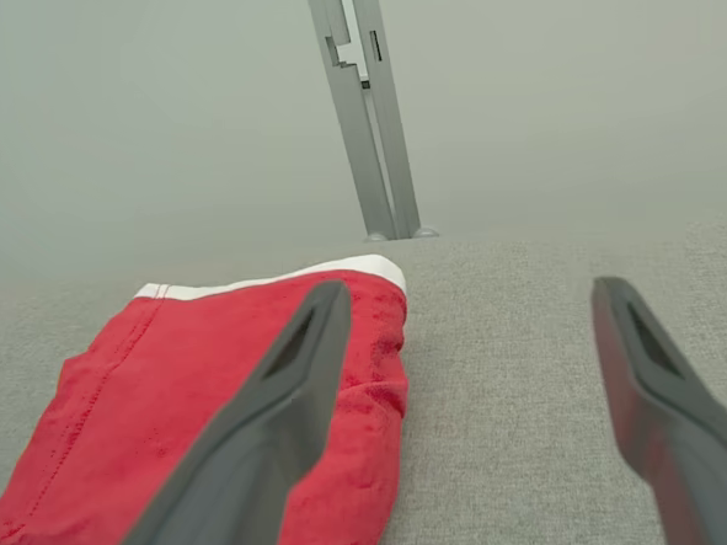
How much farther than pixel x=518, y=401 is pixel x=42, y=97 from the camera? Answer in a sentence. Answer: Taking pixel x=518, y=401 as the reference, pixel x=42, y=97 is farther away by 22.4 inches.
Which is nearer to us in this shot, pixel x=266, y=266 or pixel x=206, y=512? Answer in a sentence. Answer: Of pixel x=266, y=266 and pixel x=206, y=512, the shallower in depth is pixel x=206, y=512.
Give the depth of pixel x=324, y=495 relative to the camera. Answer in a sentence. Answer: The depth of pixel x=324, y=495 is 9.2 inches.
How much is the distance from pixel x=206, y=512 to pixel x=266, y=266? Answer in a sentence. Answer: The straight-line distance between pixel x=206, y=512 and pixel x=266, y=266 is 17.5 inches.
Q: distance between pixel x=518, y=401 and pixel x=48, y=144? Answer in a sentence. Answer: Pixel x=48, y=144 lies at a distance from pixel x=518, y=401 of about 32.6 inches.
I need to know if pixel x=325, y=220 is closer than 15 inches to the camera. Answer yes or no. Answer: no
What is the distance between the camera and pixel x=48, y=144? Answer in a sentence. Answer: From the lens, pixel x=48, y=144 is about 35.4 inches away.
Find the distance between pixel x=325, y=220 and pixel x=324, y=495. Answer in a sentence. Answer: The segment joining pixel x=325, y=220 and pixel x=324, y=495 has a length of 25.4 inches.
